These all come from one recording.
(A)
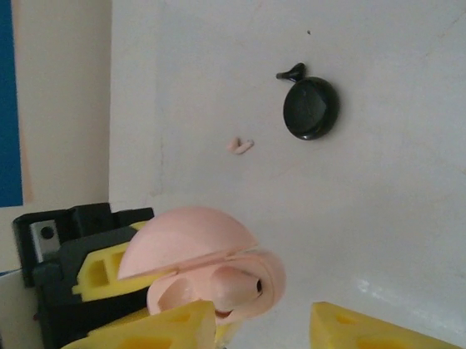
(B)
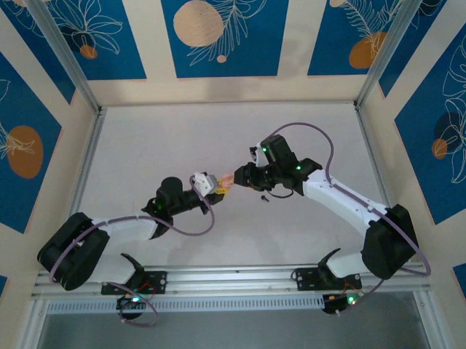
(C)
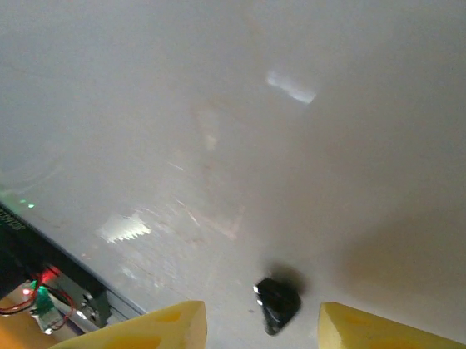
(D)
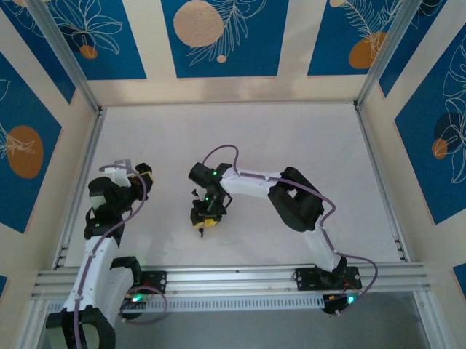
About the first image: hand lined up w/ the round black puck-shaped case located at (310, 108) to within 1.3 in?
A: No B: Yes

A

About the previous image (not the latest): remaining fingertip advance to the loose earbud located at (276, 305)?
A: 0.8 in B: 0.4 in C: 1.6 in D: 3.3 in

B

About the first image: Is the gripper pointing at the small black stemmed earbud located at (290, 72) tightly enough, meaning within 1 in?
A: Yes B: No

B

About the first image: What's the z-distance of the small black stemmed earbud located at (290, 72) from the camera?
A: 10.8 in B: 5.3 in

A

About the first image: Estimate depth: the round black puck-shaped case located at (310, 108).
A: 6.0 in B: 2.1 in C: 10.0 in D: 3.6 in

C

